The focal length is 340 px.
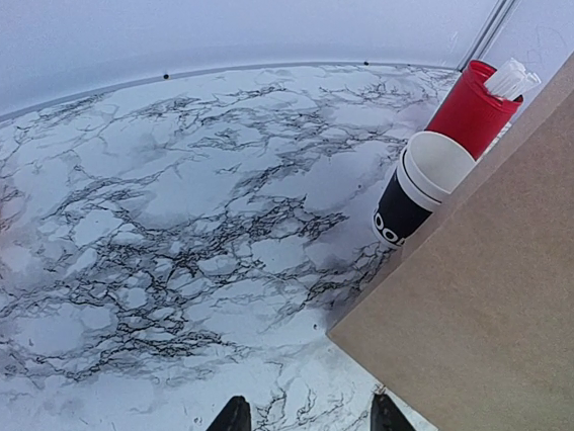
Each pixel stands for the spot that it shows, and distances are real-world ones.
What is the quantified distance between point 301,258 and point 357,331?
119 millimetres

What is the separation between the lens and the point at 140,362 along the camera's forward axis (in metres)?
0.27

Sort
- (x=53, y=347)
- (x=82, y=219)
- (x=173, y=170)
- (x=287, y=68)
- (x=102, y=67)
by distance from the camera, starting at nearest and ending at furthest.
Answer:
(x=53, y=347) → (x=82, y=219) → (x=173, y=170) → (x=102, y=67) → (x=287, y=68)

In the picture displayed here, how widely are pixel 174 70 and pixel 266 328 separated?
1.469 ft

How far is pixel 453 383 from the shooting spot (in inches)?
8.44

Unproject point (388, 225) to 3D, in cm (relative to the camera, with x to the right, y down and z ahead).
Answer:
(11.3, 1.0, 36.9)

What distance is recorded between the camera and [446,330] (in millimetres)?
188

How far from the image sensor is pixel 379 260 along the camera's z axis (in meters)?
0.38

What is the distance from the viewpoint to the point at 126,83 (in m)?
0.48

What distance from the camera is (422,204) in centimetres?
31.0

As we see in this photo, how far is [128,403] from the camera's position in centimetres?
24.7

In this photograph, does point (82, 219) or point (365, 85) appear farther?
point (365, 85)

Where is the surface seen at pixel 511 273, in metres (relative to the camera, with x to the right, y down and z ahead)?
(0.108, 0.027, 0.139)

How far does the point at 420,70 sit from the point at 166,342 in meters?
0.74

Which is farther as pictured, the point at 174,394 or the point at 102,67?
the point at 102,67

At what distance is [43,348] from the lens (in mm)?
253

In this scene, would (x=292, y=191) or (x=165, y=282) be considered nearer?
(x=165, y=282)

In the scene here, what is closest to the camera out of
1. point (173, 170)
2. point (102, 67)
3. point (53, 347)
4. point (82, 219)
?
point (53, 347)

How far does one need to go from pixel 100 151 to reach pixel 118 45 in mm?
188

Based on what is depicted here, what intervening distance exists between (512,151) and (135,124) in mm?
443

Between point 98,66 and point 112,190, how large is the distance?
0.804ft

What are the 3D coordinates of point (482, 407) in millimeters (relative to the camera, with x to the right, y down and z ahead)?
(152, 149, 207)

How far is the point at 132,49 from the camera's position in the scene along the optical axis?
459mm
